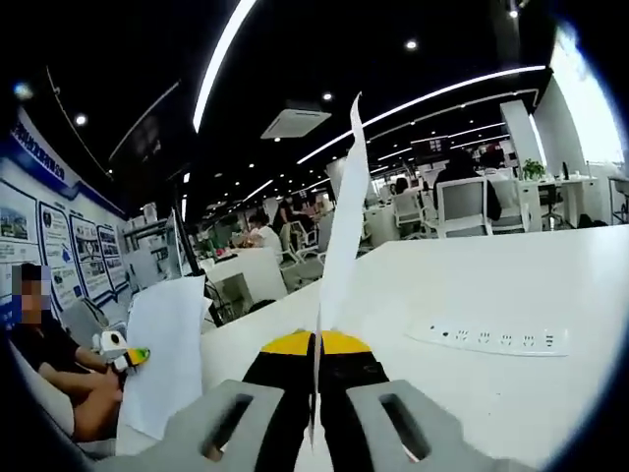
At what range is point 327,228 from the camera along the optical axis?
2412 mm

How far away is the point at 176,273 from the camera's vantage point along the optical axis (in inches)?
25.93

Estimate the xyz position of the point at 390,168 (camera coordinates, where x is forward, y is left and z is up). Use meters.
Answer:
(5.144, -2.067, 1.910)

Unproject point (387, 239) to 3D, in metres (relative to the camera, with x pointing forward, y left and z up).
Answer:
(3.525, -1.298, -0.013)

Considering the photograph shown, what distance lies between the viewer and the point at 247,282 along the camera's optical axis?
6.512ft

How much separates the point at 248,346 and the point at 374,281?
1.288 feet

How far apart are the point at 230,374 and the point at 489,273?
62.0 cm

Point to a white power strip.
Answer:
[487, 337]

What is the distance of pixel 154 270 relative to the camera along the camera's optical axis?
347.3cm

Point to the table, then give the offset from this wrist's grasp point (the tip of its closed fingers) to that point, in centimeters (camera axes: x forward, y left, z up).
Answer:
[463,280], offset (27.4, -35.0, -4.7)

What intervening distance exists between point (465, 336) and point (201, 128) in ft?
12.731

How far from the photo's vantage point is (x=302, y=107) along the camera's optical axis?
8.822ft

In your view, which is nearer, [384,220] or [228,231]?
[384,220]

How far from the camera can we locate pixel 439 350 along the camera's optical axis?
0.788ft

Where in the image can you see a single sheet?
(340, 244)

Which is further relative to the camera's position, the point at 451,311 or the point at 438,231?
the point at 438,231

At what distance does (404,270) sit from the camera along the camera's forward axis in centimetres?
59.3

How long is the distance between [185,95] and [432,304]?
3025 mm

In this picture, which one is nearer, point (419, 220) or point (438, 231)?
point (438, 231)

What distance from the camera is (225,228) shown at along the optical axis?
456.8cm
